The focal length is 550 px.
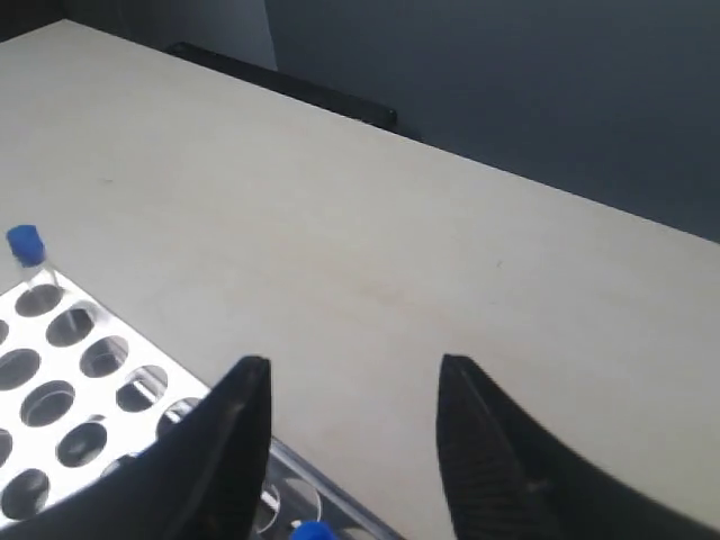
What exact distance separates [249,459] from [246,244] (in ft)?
1.048

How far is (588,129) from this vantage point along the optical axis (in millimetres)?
702

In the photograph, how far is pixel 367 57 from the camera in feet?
2.960

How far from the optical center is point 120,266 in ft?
1.311

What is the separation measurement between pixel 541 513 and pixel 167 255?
0.377 metres

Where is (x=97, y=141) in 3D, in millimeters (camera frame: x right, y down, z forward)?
(-248, -101, 531)

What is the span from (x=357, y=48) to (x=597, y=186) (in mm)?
434

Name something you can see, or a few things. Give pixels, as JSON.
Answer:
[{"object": "blue cap", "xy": [311, 532]}]

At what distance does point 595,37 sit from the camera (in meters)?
0.634

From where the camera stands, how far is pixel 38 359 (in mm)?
234

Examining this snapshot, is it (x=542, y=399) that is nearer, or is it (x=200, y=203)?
(x=542, y=399)

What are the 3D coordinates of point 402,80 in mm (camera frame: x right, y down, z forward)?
(69, -263, 876)

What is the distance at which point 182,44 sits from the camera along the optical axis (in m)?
1.188

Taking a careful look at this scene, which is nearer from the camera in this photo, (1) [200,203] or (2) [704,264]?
(2) [704,264]

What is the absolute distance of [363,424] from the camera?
0.296 m

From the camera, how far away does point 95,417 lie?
0.212m

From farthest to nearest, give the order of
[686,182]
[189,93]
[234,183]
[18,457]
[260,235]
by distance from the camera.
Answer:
[686,182]
[189,93]
[234,183]
[260,235]
[18,457]

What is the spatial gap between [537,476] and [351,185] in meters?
0.391
